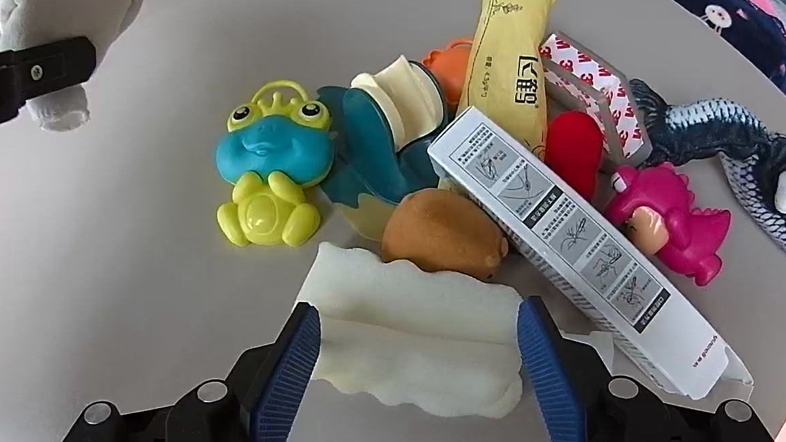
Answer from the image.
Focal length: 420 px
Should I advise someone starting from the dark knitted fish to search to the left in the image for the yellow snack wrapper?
yes
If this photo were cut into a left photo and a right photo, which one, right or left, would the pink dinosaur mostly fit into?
right
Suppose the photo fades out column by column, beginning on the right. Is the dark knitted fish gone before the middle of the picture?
yes
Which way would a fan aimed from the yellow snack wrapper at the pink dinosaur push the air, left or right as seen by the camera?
right
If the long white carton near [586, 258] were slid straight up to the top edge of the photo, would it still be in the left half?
no
